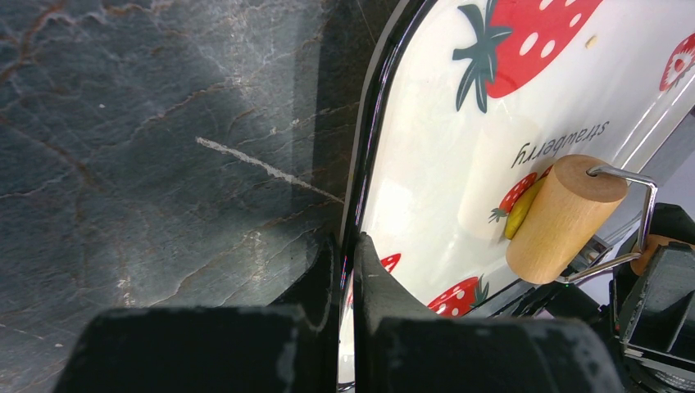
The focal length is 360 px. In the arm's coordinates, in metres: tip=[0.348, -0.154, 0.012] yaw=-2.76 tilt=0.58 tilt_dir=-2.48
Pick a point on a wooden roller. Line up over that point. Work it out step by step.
Wooden roller: at (578, 200)
Where the gripper would land: (341, 232)
Error right in the image ~ 0.139 m
Error up in the image ~ -0.024 m (measured parallel to the ground, though from here the point appears above the landing spot)
Image right, in the arm's axes = (cos(yaw), sin(yaw)) = (cos(-2.76), sin(-2.76)) = (-0.928, -0.372)
Image up, in the arm's axes = (-sin(yaw), cos(yaw)) = (0.372, -0.928)
Move = error right * image right + error up * image up = 0.139 * (-0.928, -0.372) + (-0.024) * (0.372, -0.928) = (-0.138, -0.029) m
Target = tip + move = (0.348, -0.154) + (-0.138, -0.029) = (0.210, -0.183) m
Distance to move = sqrt((-0.138)**2 + (-0.029)**2) = 0.141 m
Lined up before the move (within 0.02 m)? 0.141 >= 0.02, so no
